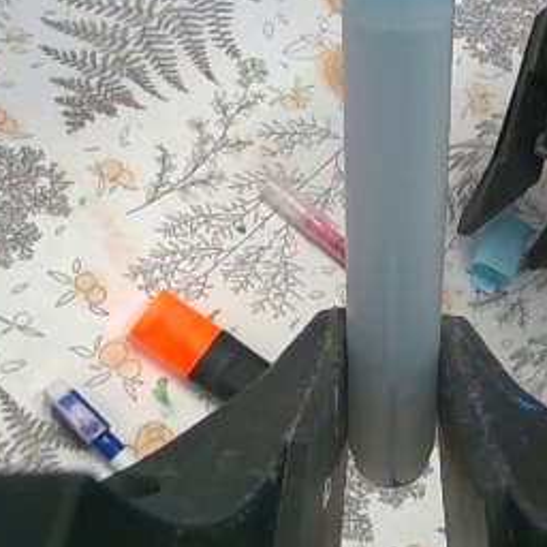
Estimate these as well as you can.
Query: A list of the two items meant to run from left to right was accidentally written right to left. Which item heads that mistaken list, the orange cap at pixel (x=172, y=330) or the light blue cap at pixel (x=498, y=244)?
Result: The light blue cap
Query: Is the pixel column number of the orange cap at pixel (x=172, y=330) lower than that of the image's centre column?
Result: Yes
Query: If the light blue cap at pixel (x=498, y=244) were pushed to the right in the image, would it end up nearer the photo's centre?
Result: No
